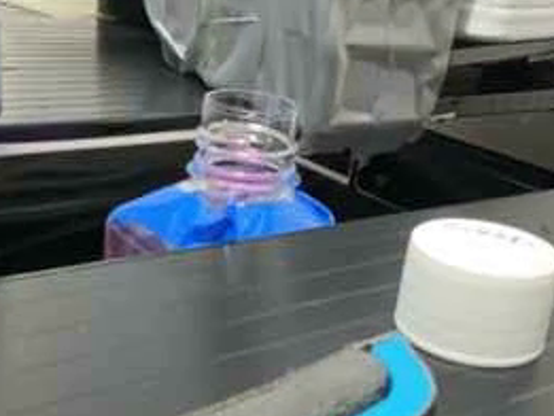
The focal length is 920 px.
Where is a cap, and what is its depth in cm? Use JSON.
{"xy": [478, 291], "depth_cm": 22.3}
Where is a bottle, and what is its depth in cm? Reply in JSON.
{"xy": [230, 192], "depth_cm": 30.9}
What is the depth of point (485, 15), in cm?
46.6
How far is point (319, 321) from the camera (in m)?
0.243
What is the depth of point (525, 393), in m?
0.220
